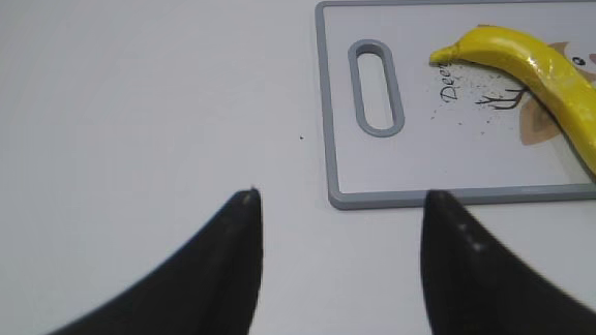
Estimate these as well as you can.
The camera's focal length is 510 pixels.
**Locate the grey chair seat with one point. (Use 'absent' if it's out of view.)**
absent

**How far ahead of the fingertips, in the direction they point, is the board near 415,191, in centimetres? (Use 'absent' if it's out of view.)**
22.7 centimeters

